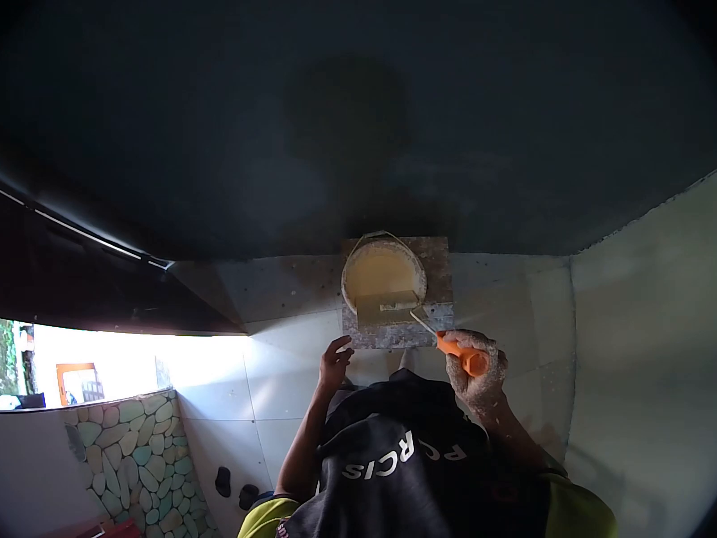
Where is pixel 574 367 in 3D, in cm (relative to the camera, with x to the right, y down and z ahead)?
(147.0, 63.4, 134.3)

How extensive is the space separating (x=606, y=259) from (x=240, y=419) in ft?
9.836

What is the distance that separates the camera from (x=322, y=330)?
148.4cm

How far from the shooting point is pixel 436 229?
44.26 inches

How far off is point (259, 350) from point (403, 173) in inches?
47.40

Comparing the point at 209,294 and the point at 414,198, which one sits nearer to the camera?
the point at 414,198

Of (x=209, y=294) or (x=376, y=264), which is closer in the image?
(x=376, y=264)

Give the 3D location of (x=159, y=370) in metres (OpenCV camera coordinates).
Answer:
(-1.355, 0.677, 1.418)

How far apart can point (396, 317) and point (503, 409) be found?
48.6 centimetres

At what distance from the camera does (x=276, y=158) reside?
0.935 meters

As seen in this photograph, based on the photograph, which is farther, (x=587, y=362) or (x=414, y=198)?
(x=587, y=362)

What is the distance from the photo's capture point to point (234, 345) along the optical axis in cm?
145.6

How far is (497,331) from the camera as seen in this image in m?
1.457

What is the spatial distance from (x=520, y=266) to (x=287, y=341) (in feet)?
4.981

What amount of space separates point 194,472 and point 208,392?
1.963 feet

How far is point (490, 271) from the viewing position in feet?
5.100

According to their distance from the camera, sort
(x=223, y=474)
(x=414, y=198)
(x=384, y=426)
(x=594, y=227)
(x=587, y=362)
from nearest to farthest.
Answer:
(x=384, y=426), (x=414, y=198), (x=594, y=227), (x=223, y=474), (x=587, y=362)

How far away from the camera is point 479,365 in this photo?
0.276 m

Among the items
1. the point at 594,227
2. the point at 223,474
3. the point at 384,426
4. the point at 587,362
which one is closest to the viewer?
the point at 384,426

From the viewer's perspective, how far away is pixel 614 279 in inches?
60.47

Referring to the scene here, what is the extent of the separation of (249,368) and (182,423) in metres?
0.686

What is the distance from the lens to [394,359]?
55.96 inches

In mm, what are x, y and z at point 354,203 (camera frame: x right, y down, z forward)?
(-13, -254, 1050)
